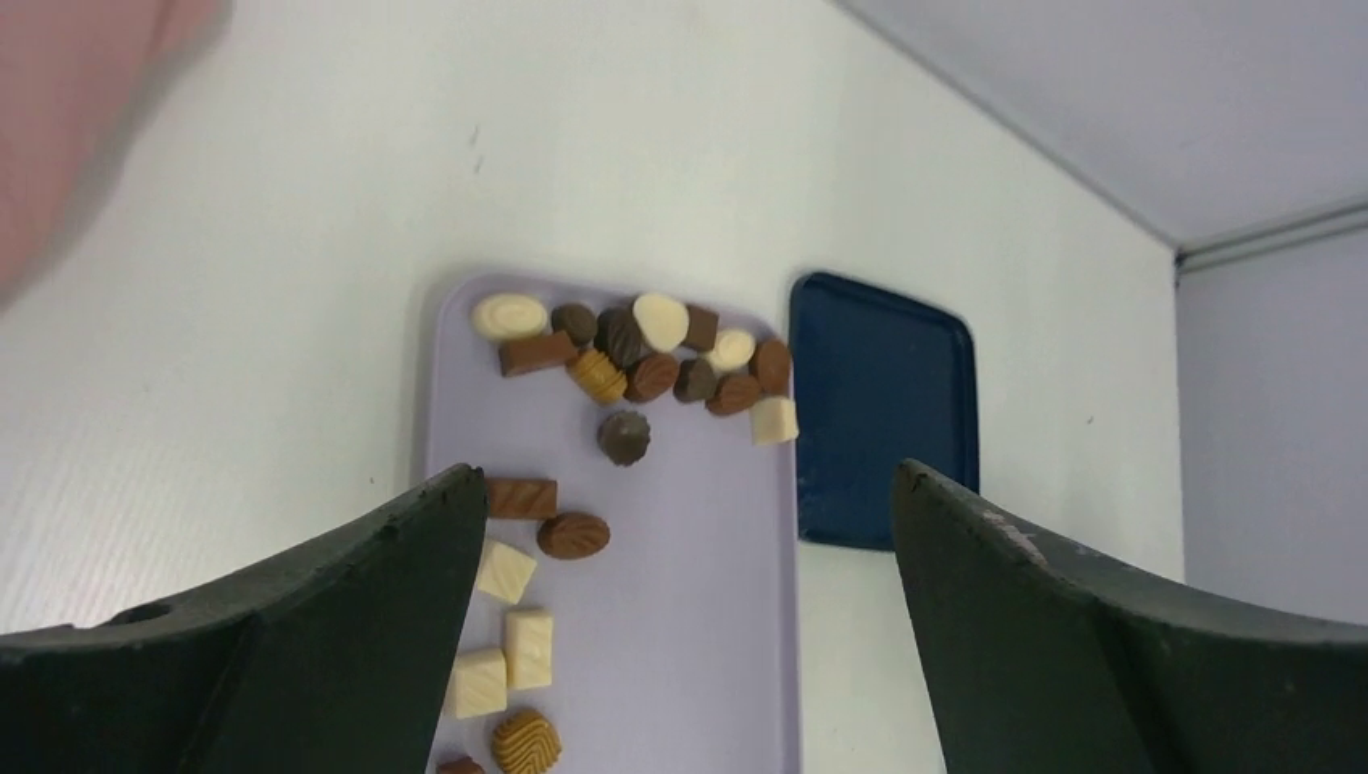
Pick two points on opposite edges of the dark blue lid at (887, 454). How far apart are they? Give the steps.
Physical size ≈ 18.7 cm
Opposite edges: (879, 289), (892, 548)
Size in pixels = √((892 - 879)² + (548 - 289)²) = 259 px
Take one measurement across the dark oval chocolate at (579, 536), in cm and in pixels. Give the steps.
Physical size ≈ 3.6 cm
Opposite edges: (538, 536), (610, 536)
Size in pixels = 610 - 538 = 72 px
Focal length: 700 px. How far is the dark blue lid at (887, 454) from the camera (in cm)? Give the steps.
Depth = focal length × physical size / size in pixels = 700 × 18.7 / 259 = 50.5 cm
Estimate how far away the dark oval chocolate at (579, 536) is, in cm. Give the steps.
Depth = focal length × physical size / size in pixels = 700 × 3.6 / 72 = 35.0 cm
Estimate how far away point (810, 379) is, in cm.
46.8
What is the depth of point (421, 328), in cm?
34.0
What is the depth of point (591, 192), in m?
0.402
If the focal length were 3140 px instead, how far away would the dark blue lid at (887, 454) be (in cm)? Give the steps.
Depth = focal length × physical size / size in pixels = 3140 × 18.7 / 259 = 226.7 cm
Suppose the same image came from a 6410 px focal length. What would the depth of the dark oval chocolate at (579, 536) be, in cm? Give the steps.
Depth = focal length × physical size / size in pixels = 6410 × 3.6 / 72 = 320.5 cm
